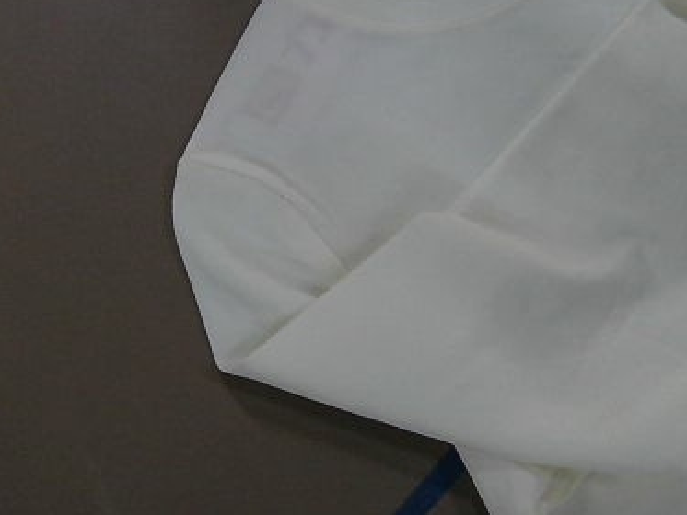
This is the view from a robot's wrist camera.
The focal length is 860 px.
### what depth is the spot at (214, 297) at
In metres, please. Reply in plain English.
Maybe 0.388m.

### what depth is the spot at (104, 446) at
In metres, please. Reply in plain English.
Maybe 0.368m.

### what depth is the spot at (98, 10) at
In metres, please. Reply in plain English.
Maybe 0.438m.

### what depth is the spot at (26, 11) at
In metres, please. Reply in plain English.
Maybe 0.438m.

